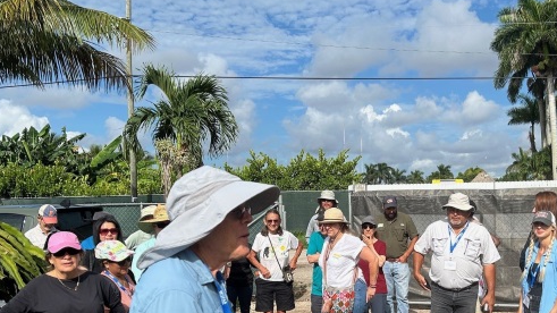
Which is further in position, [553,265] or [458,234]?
[458,234]

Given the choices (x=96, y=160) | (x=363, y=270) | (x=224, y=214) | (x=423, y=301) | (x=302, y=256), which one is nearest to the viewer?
(x=224, y=214)

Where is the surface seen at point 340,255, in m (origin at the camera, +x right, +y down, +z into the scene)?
(0.62, 0.98, 5.97)

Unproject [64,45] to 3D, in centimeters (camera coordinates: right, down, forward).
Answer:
(-345, -179, 1045)

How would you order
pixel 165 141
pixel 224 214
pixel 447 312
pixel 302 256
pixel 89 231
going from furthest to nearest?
pixel 302 256 → pixel 165 141 → pixel 89 231 → pixel 447 312 → pixel 224 214

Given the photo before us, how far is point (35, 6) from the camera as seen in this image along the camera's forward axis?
9.60 m

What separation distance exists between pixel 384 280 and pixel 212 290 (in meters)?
5.82

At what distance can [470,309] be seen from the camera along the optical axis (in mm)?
5398

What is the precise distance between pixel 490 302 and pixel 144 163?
2682 cm

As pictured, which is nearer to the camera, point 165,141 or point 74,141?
point 165,141

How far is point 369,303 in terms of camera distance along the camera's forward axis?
23.9ft

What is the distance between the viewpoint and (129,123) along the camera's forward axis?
13.2 meters

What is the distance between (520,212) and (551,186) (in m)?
0.63

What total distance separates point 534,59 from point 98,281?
1413 inches

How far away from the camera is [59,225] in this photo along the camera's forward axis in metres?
7.84

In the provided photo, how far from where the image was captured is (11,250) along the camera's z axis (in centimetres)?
424

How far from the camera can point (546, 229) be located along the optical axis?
4.59m

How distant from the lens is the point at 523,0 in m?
33.9

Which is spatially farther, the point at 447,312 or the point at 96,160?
the point at 96,160

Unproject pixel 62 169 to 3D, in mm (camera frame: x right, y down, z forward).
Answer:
(-8479, 543, 25323)

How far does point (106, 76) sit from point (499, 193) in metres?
7.18

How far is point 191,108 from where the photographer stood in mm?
12501

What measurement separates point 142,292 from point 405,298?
668 cm
